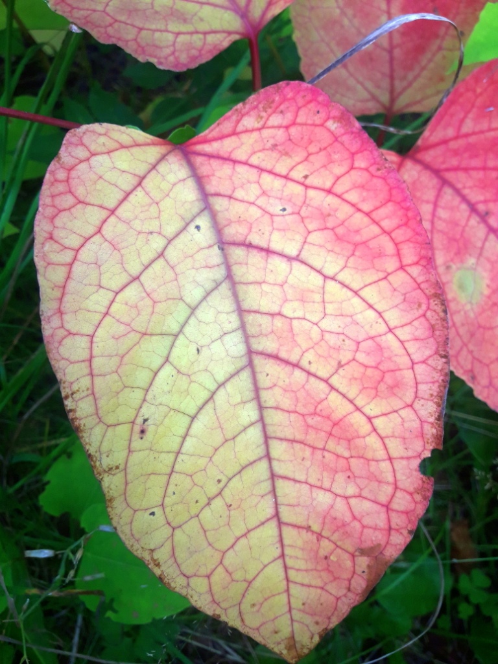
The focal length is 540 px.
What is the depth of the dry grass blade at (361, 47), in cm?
25.0
